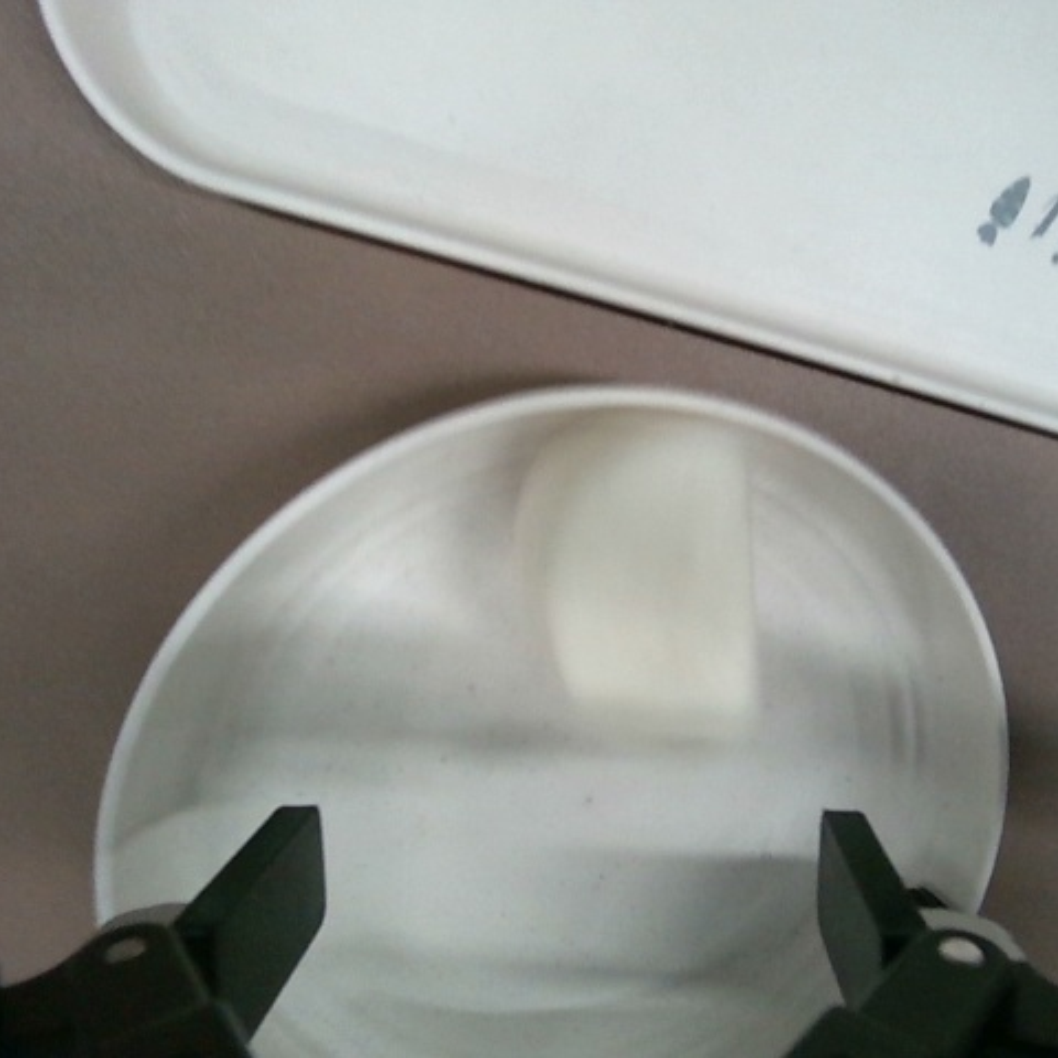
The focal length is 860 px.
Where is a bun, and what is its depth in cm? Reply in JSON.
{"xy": [640, 585], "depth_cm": 17.9}
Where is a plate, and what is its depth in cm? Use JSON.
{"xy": [331, 684], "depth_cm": 18.2}
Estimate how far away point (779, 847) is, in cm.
21.4
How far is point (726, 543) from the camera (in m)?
0.182
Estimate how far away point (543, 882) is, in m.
0.205
